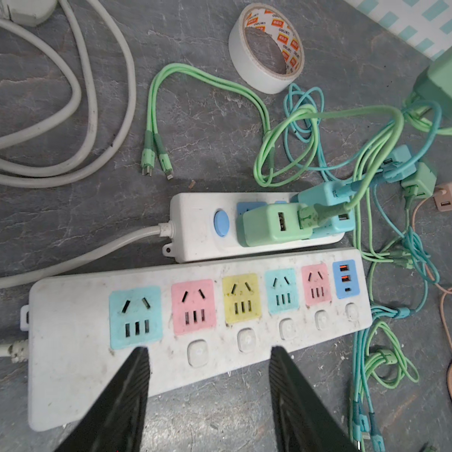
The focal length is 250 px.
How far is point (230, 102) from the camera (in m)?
0.27
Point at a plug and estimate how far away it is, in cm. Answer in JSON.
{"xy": [449, 198], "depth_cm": 39.3}
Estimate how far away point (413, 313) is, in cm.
33.8
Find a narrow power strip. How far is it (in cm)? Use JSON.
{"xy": [208, 314], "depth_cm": 18.8}
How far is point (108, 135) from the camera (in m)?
0.21
